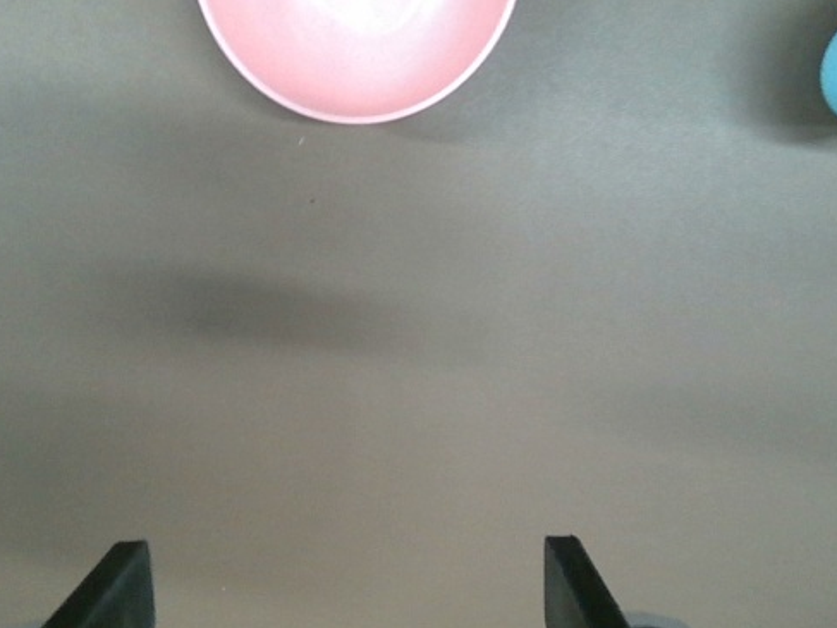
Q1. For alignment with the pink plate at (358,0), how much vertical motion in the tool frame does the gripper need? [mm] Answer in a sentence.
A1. Jog 186 millimetres up.

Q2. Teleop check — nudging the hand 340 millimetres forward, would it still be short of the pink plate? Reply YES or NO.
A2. NO.

